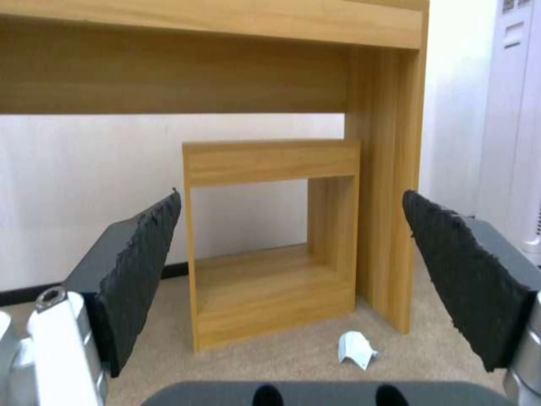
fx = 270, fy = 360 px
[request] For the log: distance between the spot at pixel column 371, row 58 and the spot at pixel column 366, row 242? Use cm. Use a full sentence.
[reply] distance from the spot at pixel column 371, row 58 to the spot at pixel column 366, row 242 is roughly 47.6 cm
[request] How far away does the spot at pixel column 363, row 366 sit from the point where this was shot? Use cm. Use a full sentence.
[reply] Looking through the camera, the spot at pixel column 363, row 366 is about 72.1 cm away.
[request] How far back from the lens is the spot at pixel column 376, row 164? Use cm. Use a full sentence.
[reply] Relative to the camera, the spot at pixel column 376, row 164 sits at a depth of 90.8 cm.
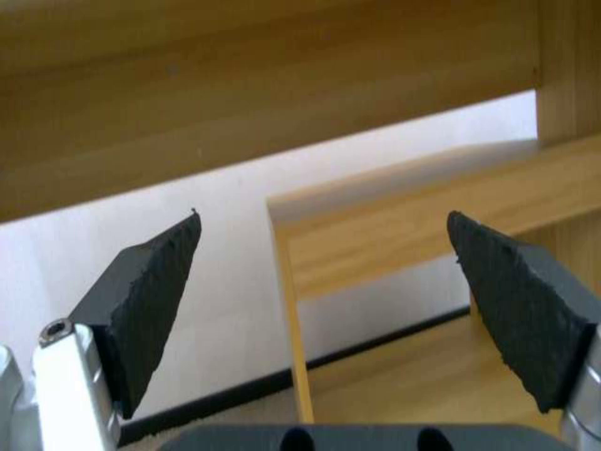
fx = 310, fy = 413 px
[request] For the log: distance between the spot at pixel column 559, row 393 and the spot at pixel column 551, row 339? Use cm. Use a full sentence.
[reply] distance from the spot at pixel column 559, row 393 to the spot at pixel column 551, row 339 is roughly 1.0 cm
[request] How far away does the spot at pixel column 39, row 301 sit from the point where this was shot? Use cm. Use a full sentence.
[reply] Looking through the camera, the spot at pixel column 39, row 301 is about 80.1 cm away.
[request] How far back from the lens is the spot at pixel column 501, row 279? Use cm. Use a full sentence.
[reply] Relative to the camera, the spot at pixel column 501, row 279 sits at a depth of 9.4 cm.
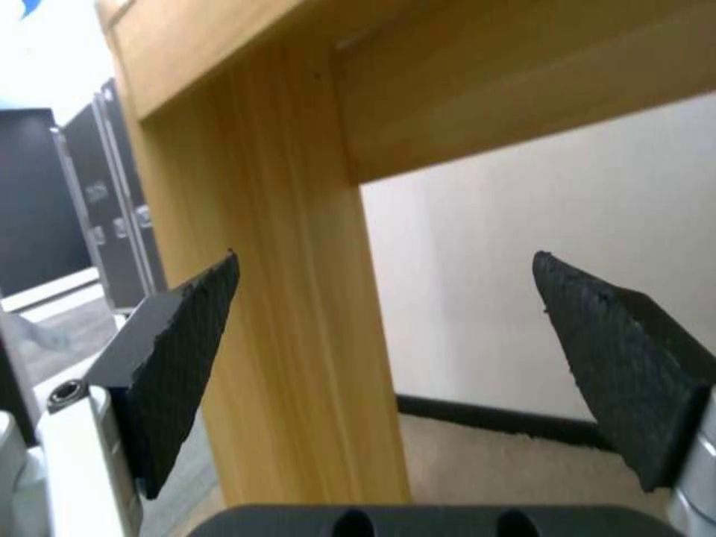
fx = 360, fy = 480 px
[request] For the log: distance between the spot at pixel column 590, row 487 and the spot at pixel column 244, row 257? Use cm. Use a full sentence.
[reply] distance from the spot at pixel column 590, row 487 to the spot at pixel column 244, row 257 is roughly 68.9 cm
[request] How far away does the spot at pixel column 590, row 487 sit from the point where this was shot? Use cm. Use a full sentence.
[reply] Looking through the camera, the spot at pixel column 590, row 487 is about 66.1 cm away.
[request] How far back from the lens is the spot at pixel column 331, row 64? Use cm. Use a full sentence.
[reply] Relative to the camera, the spot at pixel column 331, row 64 sits at a depth of 59.5 cm.
